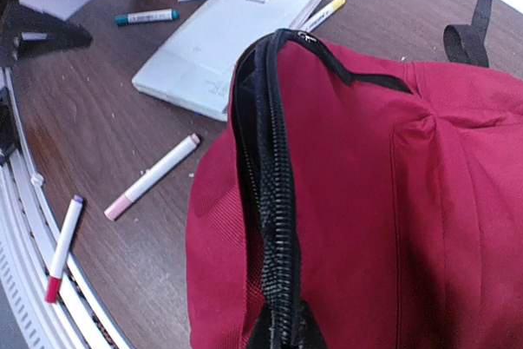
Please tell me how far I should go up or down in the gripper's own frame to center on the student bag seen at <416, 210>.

down: 3.4 cm

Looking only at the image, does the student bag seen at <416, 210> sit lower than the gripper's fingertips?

no

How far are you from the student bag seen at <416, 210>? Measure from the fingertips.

15.3 cm

